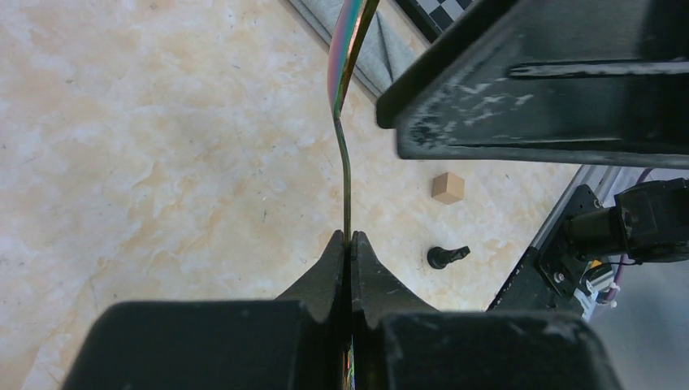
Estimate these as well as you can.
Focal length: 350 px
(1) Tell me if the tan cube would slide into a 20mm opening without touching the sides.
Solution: No
